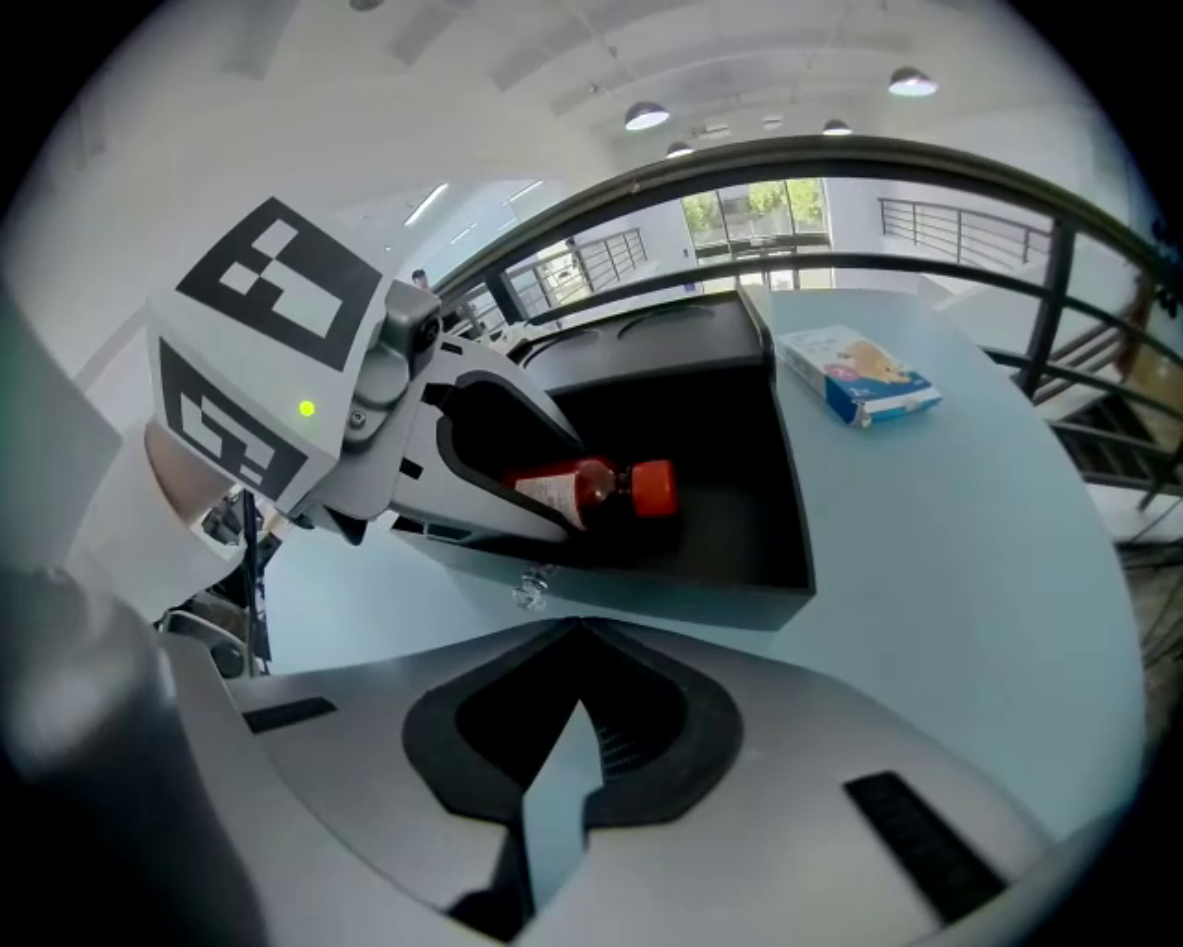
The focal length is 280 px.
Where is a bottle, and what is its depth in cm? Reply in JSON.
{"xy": [588, 491], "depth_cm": 14.7}
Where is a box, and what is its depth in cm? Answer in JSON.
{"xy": [836, 367], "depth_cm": 17.6}
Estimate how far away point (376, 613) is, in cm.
21.0
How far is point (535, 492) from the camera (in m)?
0.16
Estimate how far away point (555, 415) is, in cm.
17.4
